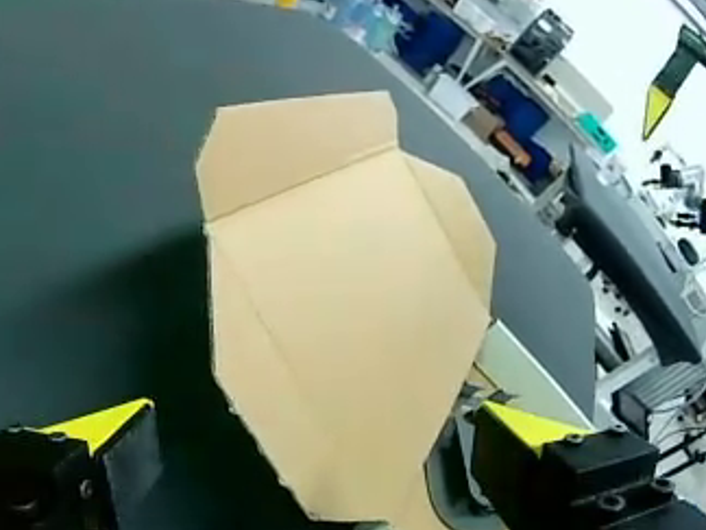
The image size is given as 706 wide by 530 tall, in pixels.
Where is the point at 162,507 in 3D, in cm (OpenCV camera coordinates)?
(-7.3, 9.7, 15.3)

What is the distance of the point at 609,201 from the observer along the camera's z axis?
1.507 m

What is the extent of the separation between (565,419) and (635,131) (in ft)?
15.381

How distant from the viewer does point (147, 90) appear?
0.310m

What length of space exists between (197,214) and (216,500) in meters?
0.166

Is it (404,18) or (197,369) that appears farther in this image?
(404,18)

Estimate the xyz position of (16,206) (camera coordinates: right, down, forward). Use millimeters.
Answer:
(-171, -28, 187)

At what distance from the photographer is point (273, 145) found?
17.8 cm

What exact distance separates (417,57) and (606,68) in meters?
1.958

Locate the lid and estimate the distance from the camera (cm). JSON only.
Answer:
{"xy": [347, 288], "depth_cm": 20.0}

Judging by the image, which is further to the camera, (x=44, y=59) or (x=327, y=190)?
(x=44, y=59)

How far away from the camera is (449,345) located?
25.5cm

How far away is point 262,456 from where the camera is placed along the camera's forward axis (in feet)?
0.641

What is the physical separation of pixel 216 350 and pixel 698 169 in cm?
242.4

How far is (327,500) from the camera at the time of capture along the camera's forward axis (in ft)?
0.457

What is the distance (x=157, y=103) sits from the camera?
0.308 metres

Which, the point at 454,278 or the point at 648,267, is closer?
the point at 454,278

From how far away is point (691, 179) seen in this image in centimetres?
173.9
